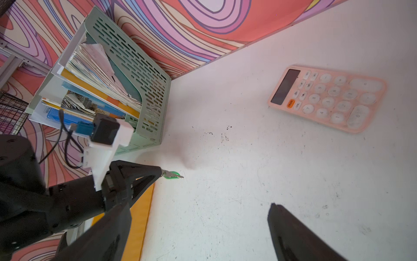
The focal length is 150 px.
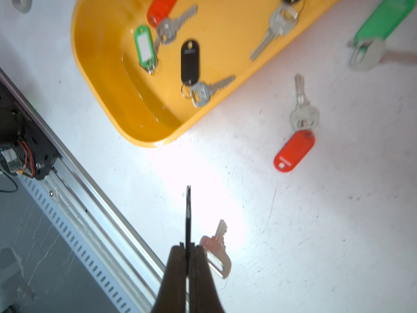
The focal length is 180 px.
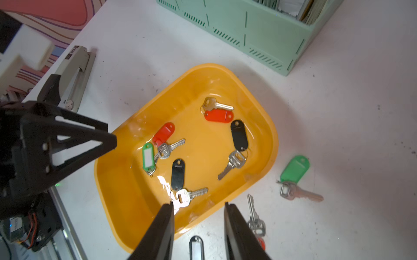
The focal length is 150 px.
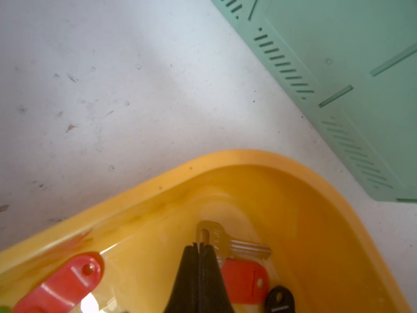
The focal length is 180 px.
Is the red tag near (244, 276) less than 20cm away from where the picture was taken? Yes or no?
Yes
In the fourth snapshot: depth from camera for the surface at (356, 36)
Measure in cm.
9.3cm
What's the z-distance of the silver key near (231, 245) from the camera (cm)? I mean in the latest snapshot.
11.7cm
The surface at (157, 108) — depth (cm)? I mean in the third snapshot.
23.3cm
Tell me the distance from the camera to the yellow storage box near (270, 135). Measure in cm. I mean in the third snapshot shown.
17.5cm
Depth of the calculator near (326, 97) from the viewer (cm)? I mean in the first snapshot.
24.0cm
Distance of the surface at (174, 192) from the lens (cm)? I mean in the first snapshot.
36.3cm
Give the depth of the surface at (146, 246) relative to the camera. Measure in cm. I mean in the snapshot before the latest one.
6.2cm
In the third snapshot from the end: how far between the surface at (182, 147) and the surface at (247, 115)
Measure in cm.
8.8cm
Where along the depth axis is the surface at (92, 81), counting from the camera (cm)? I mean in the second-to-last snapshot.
34.9cm
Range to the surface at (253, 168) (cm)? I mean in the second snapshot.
21.5cm
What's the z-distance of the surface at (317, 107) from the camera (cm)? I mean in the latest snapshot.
13.5cm
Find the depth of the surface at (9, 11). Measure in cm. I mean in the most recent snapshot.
12.8cm
